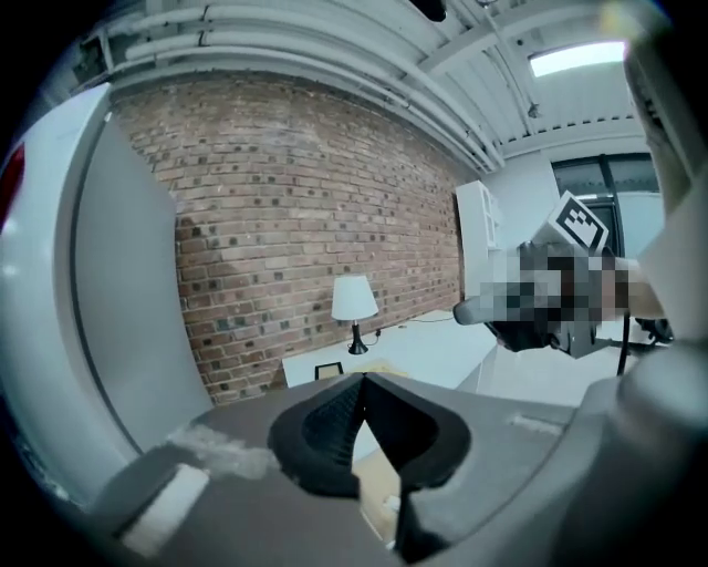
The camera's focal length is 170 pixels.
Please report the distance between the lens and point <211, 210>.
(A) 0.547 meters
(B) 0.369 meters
(A)
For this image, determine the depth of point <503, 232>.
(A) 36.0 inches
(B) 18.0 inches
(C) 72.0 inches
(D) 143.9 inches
(C)
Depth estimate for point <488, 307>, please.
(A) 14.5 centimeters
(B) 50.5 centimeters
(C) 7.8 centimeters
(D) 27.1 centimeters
(A)
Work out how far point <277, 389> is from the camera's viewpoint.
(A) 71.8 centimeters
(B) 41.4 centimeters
(A)
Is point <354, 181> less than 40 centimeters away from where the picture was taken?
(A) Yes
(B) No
(B)
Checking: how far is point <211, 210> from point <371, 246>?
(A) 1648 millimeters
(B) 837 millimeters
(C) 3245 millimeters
(B)
